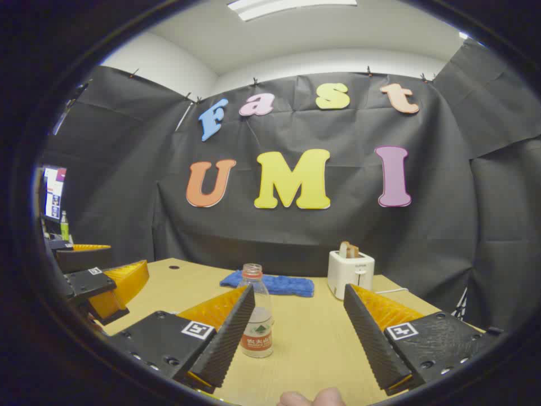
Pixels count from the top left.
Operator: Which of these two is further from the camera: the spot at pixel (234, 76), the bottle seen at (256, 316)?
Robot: spot at pixel (234, 76)
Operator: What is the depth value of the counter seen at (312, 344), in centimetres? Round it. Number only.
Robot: 27
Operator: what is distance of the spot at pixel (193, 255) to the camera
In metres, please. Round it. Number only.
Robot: 0.93
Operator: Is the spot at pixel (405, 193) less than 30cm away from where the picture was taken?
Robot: No
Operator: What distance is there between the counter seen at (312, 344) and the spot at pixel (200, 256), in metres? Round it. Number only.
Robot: 0.79
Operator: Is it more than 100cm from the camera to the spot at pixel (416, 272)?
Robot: No
